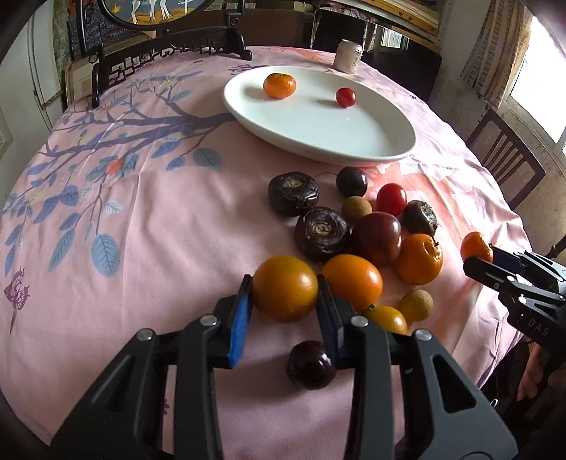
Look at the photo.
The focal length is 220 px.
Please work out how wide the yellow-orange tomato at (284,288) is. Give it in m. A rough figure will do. 0.03
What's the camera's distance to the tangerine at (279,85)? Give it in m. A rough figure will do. 0.25
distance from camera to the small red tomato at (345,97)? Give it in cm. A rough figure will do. 27
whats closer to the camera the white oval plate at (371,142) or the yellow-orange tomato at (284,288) yellow-orange tomato
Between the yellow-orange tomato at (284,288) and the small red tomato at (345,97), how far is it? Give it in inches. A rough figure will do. 11
